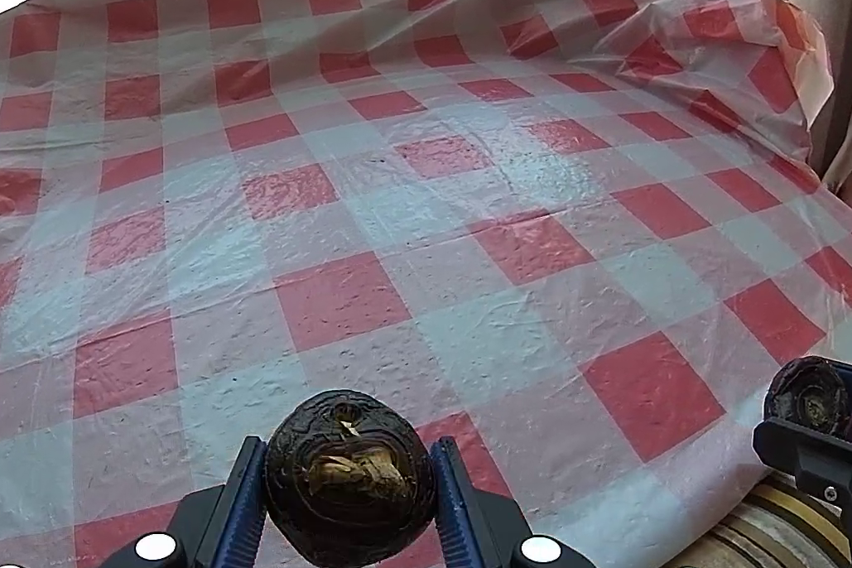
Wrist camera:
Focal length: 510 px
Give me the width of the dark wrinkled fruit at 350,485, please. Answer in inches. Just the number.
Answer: 1.5
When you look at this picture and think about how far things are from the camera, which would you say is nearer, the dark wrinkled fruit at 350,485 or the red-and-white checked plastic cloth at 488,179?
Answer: dark wrinkled fruit
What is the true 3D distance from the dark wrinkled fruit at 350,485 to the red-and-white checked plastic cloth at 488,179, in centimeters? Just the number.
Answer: 27.1
